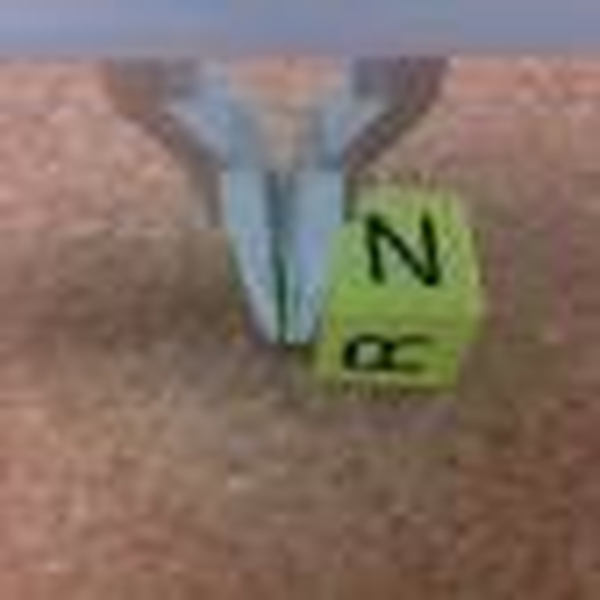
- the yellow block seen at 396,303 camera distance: 24.4 centimetres.
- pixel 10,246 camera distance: 20.4 centimetres.
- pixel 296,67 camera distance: 25.2 centimetres.
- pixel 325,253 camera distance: 22.2 centimetres.
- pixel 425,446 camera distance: 18.1 centimetres.
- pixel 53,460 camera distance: 17.3 centimetres.
